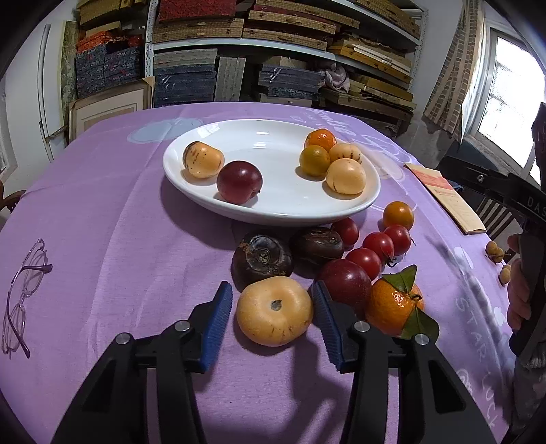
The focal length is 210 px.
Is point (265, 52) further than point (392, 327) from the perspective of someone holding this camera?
Yes

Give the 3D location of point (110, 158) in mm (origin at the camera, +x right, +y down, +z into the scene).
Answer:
(-279, -126, 261)

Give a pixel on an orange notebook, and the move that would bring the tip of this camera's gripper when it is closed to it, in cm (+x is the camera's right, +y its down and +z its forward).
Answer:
[447,196], offset (37.0, -11.2, 19.9)

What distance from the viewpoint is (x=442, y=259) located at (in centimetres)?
20.2

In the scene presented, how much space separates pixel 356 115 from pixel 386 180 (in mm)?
1249

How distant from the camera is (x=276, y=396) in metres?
0.098

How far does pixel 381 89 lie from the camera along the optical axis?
1102 millimetres

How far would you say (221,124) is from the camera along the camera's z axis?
291 mm

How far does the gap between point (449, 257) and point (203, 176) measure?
1.052 ft

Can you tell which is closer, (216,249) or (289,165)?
(216,249)

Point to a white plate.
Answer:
(273, 210)

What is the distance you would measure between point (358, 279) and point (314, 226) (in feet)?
0.190

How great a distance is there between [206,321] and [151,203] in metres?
0.171

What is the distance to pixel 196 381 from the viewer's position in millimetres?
97

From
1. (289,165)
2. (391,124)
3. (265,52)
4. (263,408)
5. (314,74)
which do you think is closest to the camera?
(263,408)

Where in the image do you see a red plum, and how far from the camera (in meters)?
(240, 182), 0.175 meters

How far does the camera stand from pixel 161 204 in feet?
0.651

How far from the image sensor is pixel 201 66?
91.1cm

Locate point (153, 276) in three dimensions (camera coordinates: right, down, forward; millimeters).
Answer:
(-94, 34, 141)

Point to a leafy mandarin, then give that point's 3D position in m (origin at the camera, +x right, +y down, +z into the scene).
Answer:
(394,306), at (0.078, 0.047, 0.114)

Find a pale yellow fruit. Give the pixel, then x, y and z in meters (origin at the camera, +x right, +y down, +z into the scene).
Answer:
[275, 310], at (0.001, 0.043, 0.111)

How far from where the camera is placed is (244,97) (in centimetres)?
120.9
